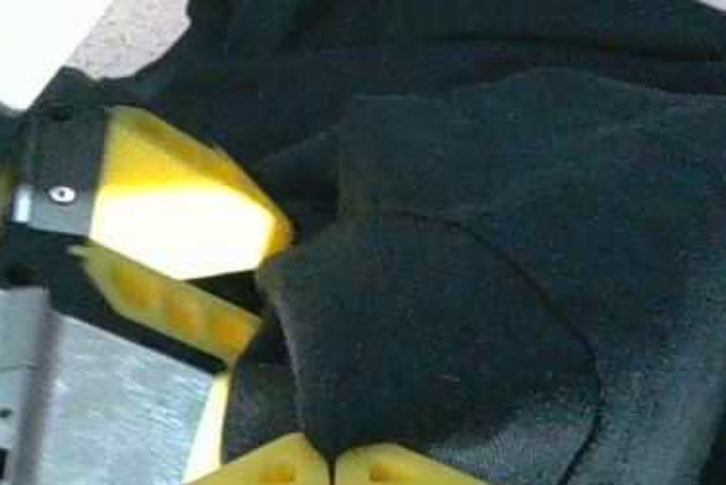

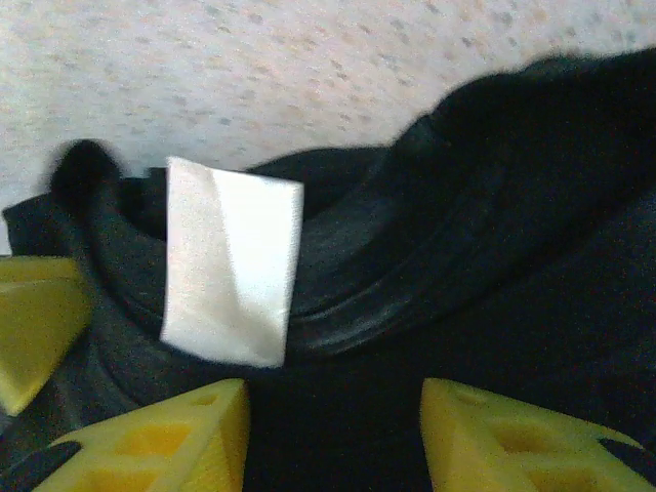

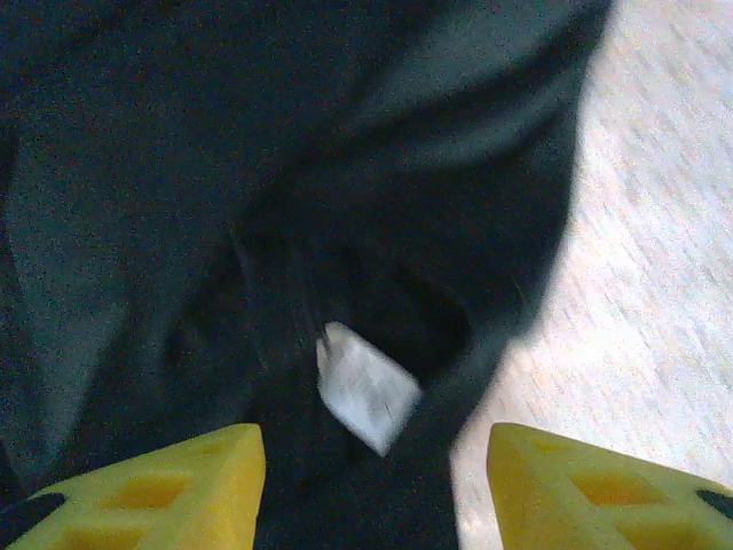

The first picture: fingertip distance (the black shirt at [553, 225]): 60 mm
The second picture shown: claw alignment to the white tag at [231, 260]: Left: 28 mm, then up: 22 mm
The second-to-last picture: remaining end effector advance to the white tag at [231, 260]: 27 mm
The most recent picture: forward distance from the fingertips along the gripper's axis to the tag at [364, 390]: 86 mm
